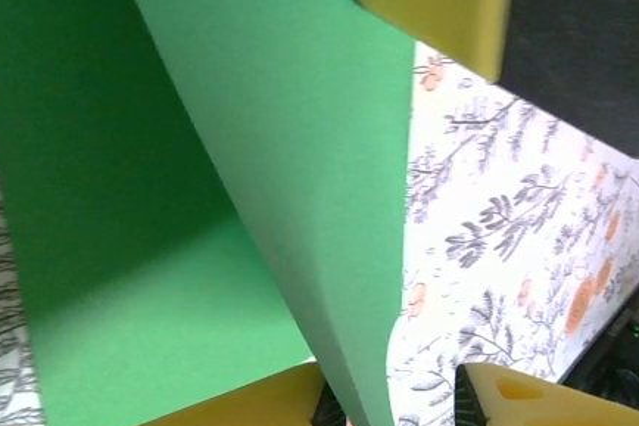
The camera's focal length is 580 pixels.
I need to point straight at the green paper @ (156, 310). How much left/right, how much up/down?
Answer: 1.8 inches to the left; 0.0 inches up
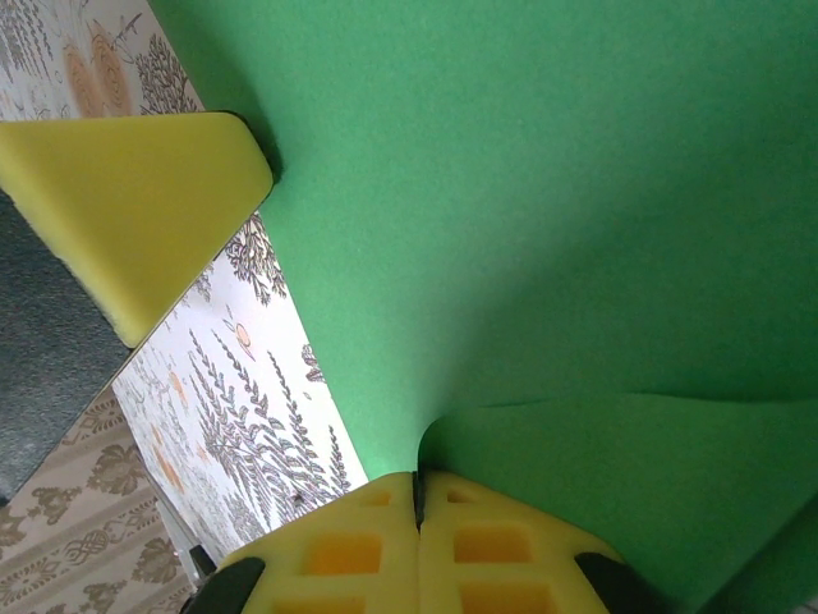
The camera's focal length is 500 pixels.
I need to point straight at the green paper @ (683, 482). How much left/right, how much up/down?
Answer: 1.1 inches to the right; 1.3 inches up
